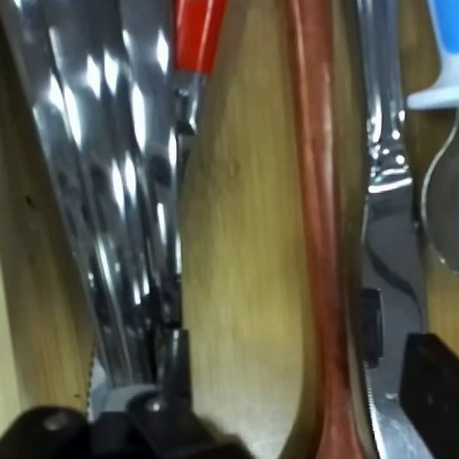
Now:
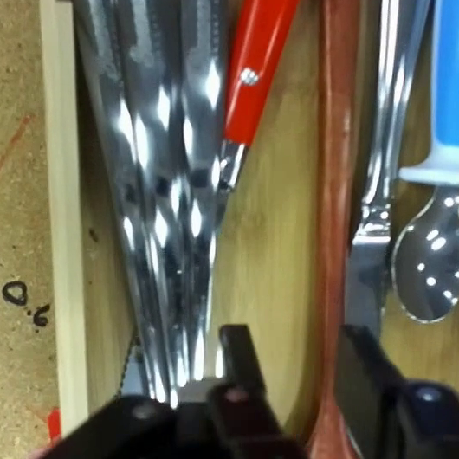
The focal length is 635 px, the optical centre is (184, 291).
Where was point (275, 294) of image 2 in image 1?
[256, 256]
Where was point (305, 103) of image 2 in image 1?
[275, 18]
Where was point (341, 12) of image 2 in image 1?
out of view
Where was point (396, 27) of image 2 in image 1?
out of view
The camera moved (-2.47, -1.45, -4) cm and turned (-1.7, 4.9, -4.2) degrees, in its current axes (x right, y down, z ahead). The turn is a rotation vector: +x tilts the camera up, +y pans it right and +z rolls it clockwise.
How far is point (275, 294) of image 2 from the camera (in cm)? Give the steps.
Match in image 1: (256, 256)
Lens distortion: small
With the camera's turn undone = (256, 256) rotated by (1.7, -4.9, 4.2) degrees = (205, 241)
Disparity in x = 205 - 275 = -70 px
Pixels from centre = 205 - 184 = 21 px
Depth = (focal length * move right - pixels from centre * move ahead) / disparity = (635 * (-2.47) - 21 * (-4)) / (-70) = (-1568.45 - (-84)) / (-70) = -1484.45 / (-70) = 21.2 cm
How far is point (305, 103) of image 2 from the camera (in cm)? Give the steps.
Match in image 1: (275, 18)
Lens distortion: small
With the camera's turn undone = (275, 18) rotated by (1.7, -4.9, 4.2) degrees = (241, 4)
Disparity in y = 4 - 103 = -99 px
Pixels from centre = 4 - 291 = -287 px
Depth = (focal length * move down - pixels from centre * move ahead) / disparity = (635 * (-1.45) - (-287) * (-4)) / (-99) = (-920.75 - 1148) / (-99) = -2068.75 / (-99) = 20.9 cm
